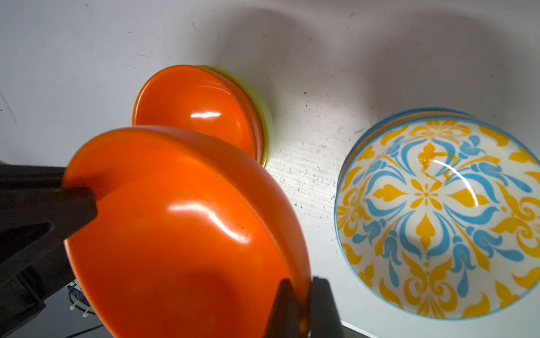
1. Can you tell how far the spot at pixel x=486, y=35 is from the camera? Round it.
Roughly 18cm
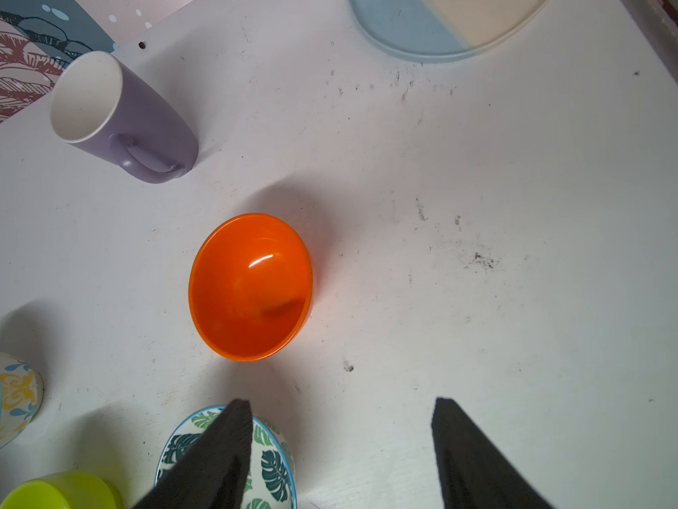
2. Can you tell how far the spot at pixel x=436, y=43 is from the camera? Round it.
Roughly 28cm
